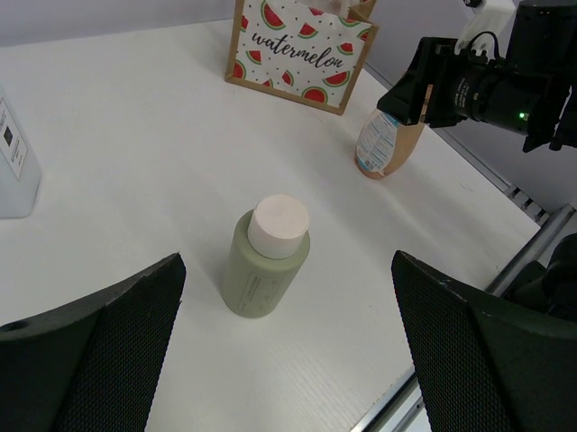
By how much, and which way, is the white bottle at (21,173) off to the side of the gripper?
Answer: 271 mm left
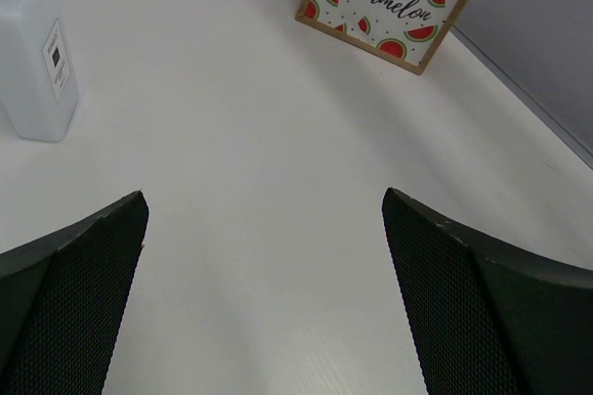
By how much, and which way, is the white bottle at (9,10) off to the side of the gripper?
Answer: 181 mm left
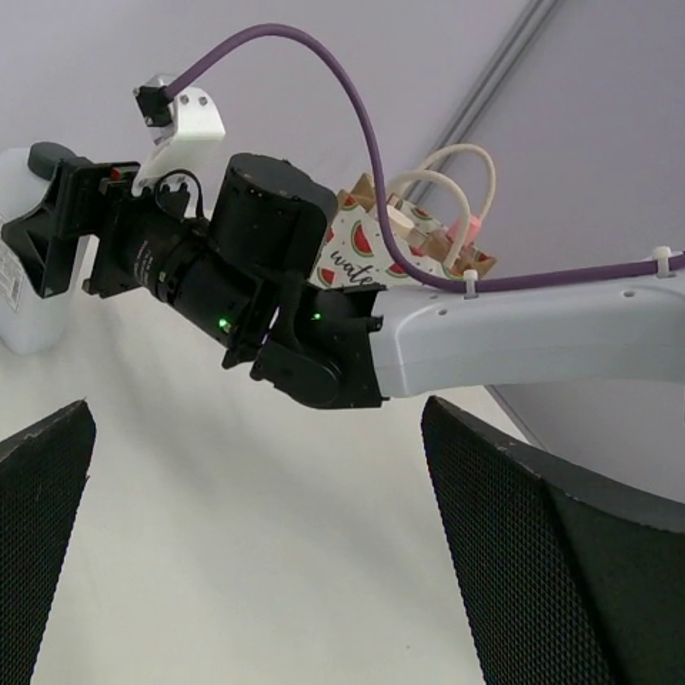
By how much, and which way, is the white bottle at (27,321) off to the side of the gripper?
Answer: 183 mm left
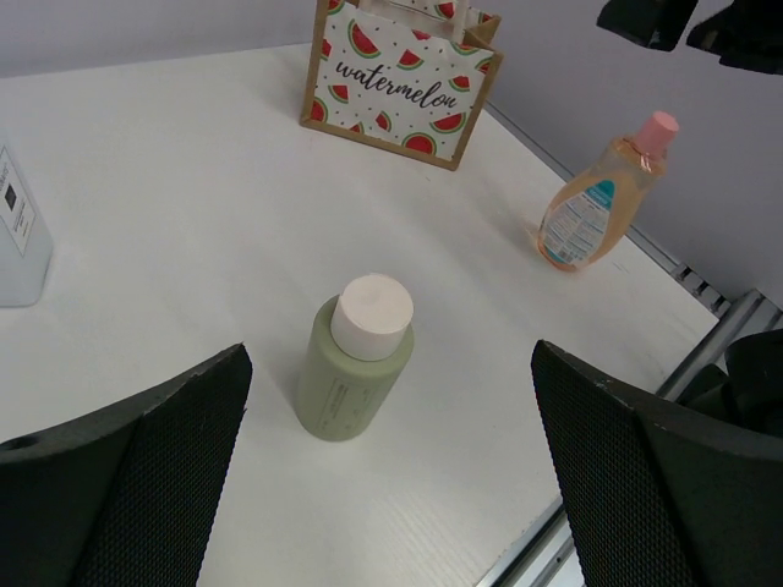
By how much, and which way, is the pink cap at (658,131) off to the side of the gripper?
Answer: 241 mm right
